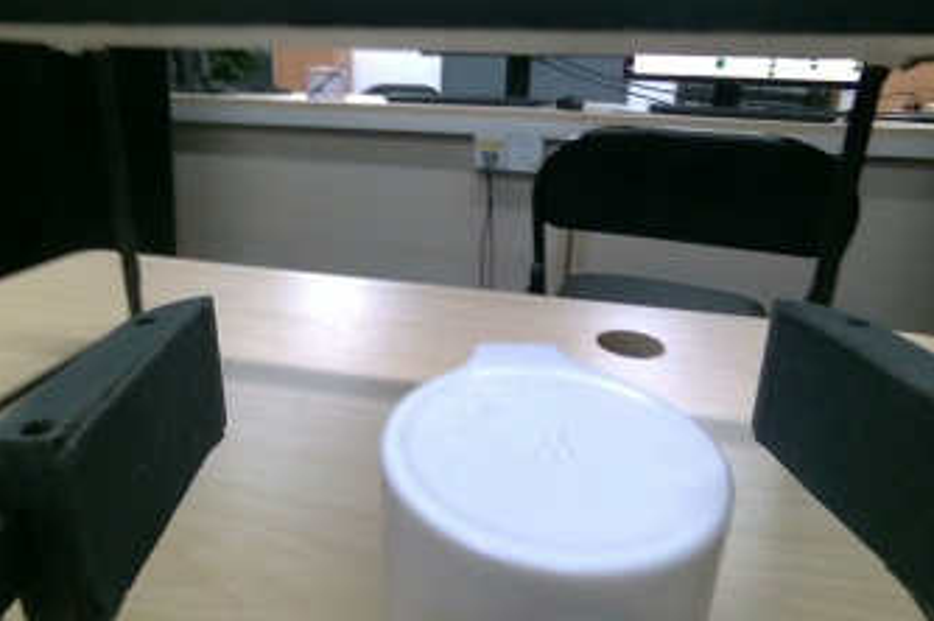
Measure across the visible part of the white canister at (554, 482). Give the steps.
Real size ~ 5.5 cm
Edges: (384, 482), (731, 482)
Size in pixels = 731 - 384 = 347 px
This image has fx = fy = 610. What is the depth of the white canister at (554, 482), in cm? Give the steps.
Depth = focal length * real size / size in pixels = 610 * 5.5 / 347 = 9.7 cm
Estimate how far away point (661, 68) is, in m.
1.640
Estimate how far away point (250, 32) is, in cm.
17.8
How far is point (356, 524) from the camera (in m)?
0.268
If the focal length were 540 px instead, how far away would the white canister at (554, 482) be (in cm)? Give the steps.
Depth = focal length * real size / size in pixels = 540 * 5.5 / 347 = 8.6 cm
